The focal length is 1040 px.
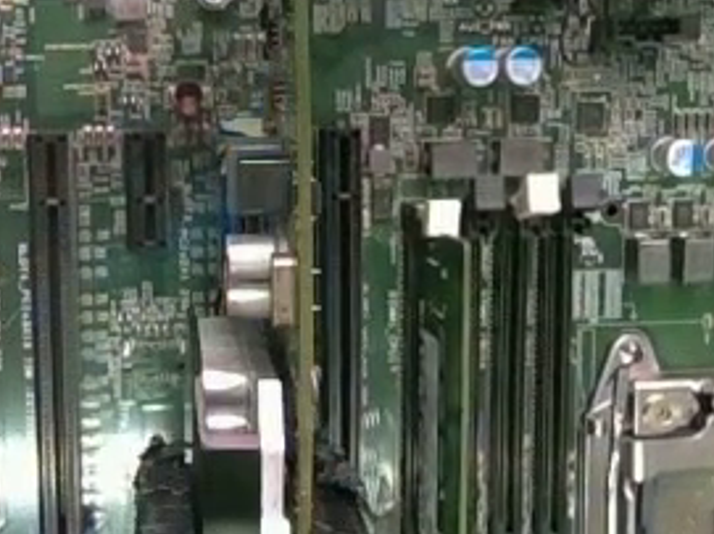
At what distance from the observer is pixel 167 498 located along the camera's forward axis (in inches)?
5.49

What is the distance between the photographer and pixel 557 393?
0.800 feet

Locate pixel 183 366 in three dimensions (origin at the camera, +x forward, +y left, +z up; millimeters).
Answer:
(229, 38, -22)

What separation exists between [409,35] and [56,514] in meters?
0.131

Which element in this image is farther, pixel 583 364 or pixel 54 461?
pixel 583 364

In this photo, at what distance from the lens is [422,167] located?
232mm

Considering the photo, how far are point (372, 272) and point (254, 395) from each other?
0.096m

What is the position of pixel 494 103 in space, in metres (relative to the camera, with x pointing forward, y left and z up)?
(0.233, -0.030, 0.036)

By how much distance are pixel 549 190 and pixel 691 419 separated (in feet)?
0.229

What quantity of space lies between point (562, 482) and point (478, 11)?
0.107m

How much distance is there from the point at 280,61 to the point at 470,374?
0.081 meters

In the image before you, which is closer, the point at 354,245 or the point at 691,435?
the point at 354,245

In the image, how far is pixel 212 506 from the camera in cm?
13.3

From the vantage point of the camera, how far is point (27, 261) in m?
0.218

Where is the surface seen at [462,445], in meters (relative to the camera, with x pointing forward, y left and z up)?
(0.243, -0.023, -0.040)

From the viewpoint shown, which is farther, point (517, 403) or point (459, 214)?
point (517, 403)

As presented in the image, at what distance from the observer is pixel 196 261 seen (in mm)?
225

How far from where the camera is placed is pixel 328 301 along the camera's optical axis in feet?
0.756

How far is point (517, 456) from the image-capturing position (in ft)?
0.805

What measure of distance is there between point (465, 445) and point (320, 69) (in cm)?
9.0

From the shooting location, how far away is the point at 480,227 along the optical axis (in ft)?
0.737
